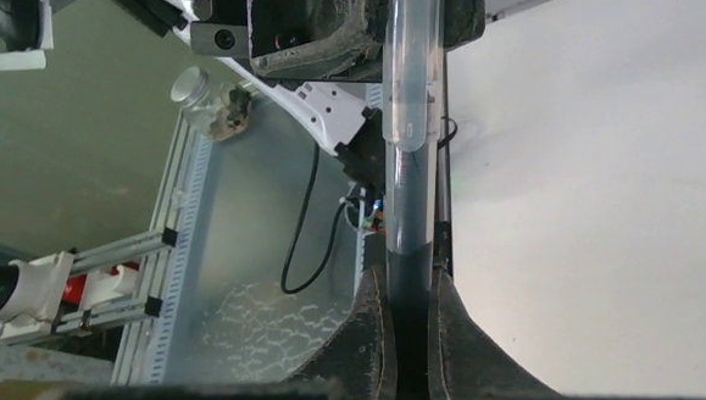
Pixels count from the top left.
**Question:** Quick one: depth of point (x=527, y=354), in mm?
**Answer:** Roughly 505 mm.

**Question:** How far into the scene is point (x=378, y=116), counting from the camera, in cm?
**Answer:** About 56.8 cm.

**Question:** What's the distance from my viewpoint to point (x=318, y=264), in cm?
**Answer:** The camera is 71.5 cm from point (x=318, y=264).

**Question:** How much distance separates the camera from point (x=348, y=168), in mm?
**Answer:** Roughly 577 mm from the viewpoint.

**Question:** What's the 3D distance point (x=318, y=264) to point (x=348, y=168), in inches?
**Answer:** Around 7.4 in.

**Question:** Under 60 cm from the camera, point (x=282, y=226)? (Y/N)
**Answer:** N

